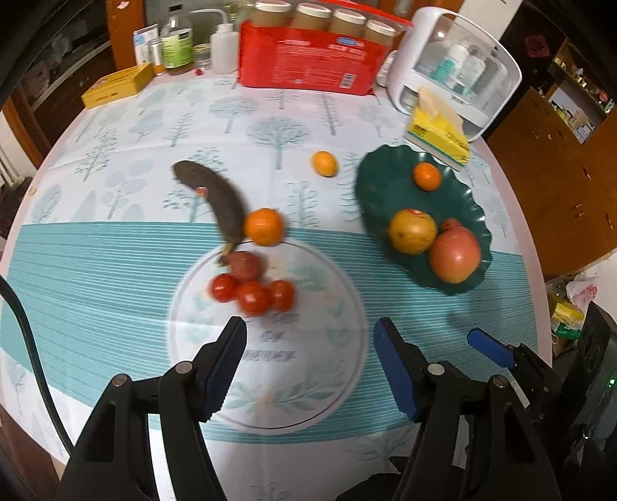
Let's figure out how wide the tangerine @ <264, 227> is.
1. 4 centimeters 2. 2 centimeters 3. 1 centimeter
1
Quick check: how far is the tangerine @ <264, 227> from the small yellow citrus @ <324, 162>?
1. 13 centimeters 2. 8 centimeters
1
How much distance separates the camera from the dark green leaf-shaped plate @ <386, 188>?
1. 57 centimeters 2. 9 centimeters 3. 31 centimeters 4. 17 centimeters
3
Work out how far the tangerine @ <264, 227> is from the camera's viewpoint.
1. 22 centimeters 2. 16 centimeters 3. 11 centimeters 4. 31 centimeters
1
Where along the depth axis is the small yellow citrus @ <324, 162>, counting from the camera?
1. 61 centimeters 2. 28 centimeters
2
